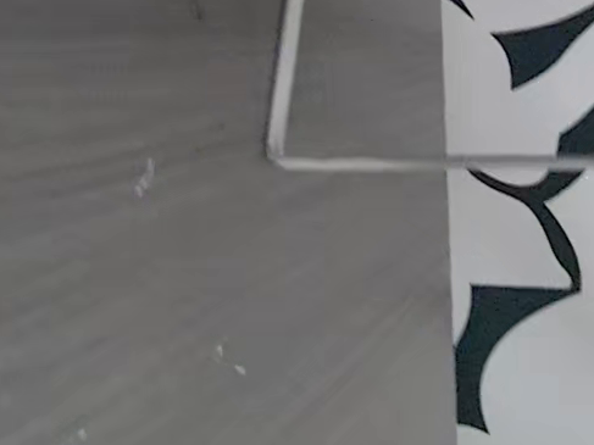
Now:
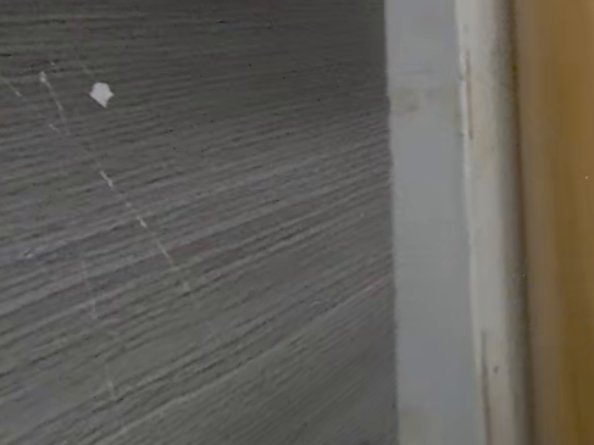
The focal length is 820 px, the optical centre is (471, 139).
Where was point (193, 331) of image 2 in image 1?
out of view
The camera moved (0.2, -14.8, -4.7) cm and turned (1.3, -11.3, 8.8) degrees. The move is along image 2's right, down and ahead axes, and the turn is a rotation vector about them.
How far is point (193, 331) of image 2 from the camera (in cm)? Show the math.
Same point in image 1: out of view, so can't triangulate
Depth by eye: about 27.1 cm
